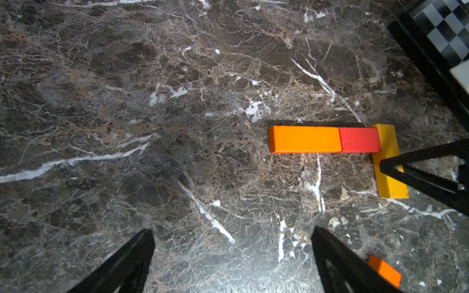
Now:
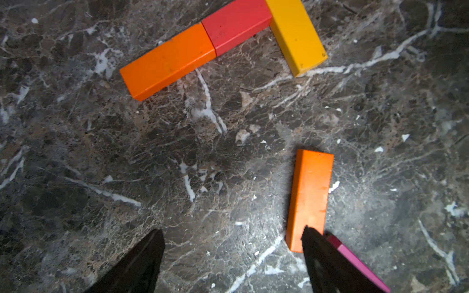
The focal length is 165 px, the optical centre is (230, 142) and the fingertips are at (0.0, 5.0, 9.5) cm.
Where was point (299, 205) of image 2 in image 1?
out of view
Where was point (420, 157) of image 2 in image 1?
out of view
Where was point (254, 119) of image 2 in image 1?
[346, 214]
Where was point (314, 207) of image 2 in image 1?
out of view
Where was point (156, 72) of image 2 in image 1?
[298, 143]
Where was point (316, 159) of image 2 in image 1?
[389, 273]
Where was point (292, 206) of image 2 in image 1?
out of view
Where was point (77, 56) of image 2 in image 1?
[237, 93]
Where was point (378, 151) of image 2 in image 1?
[421, 285]
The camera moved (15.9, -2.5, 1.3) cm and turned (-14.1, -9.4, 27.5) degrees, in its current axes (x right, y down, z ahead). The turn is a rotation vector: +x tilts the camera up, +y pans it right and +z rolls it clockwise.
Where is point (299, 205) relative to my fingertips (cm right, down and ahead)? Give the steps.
In image 1: out of view, so can't triangulate
Depth by eye: about 15.3 cm
Right of the camera: about 6.4 cm
Down from the camera: about 5.5 cm
From the fingertips = (right, down, depth) - fingertips = (6.4, 5.5, 15.3) - (0.0, 5.0, 9.5) = (6.4, 0.5, 5.8) cm
Between the fingers? no
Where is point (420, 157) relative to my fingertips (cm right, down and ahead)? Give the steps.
In image 1: out of view, so can't triangulate
Depth by eye: about 16.3 cm
Right of the camera: about 18.9 cm
Down from the camera: about 1.4 cm
From the fingertips = (right, down, depth) - fingertips = (18.9, 1.4, 16.3) - (0.0, 5.0, 9.5) = (18.9, -3.6, 6.8) cm
Between the fingers? no
